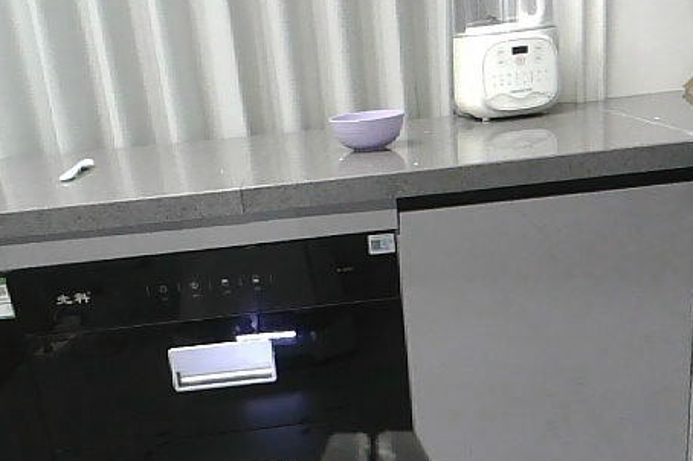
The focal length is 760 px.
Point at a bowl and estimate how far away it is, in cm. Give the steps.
Pixel: (370, 128)
Edge pixels: (333, 130), (399, 130)
Size in pixels = 399 - 333 = 66 px
Physical size: about 11.3 cm
Depth = focal length * physical size / size in pixels = 760 * 11.3 / 66 = 130.1 cm
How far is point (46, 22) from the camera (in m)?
1.630
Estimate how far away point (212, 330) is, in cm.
117.0
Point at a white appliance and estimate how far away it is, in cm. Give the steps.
Pixel: (506, 34)
Edge pixels: (453, 39), (555, 37)
Size in pixels = sqrt((555 - 453)^2 + (39 - 37)^2) = 102 px
Physical size: about 20.1 cm
Depth = focal length * physical size / size in pixels = 760 * 20.1 / 102 = 149.8 cm
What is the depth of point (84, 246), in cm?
111.0
